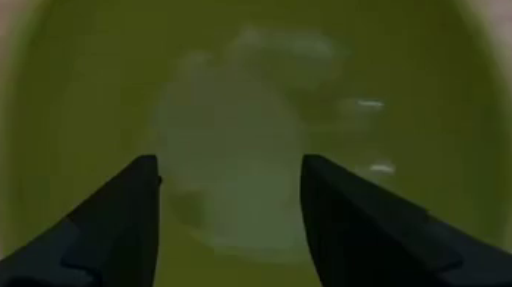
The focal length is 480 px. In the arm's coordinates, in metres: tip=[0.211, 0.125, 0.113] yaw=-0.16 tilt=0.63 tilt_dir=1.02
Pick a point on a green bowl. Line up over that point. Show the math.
Green bowl: pixel (247, 31)
Spot straight below the gripper: (147, 190)
Gap right in the picture ≈ 0.040 m
Gap up in the picture ≈ 0.071 m
Picture right, in the arm's axes = (cos(yaw), sin(yaw)) = (cos(-0.16), sin(-0.16)) = (0.987, -0.159)
Picture up, in the arm's axes = (-sin(yaw), cos(yaw)) = (0.159, 0.987)
Move = gap right × picture right + gap up × picture up = 0.040 × (0.987, -0.159) + 0.071 × (0.159, 0.987) = (0.051, 0.064) m
Target = tip + move = (0.211, 0.125) + (0.051, 0.064) = (0.262, 0.189) m
Distance to move = √(0.051² + 0.064²) = 0.082 m
Lined up to begin with (within 0.02 m)? 0.082 ≥ 0.02, so no
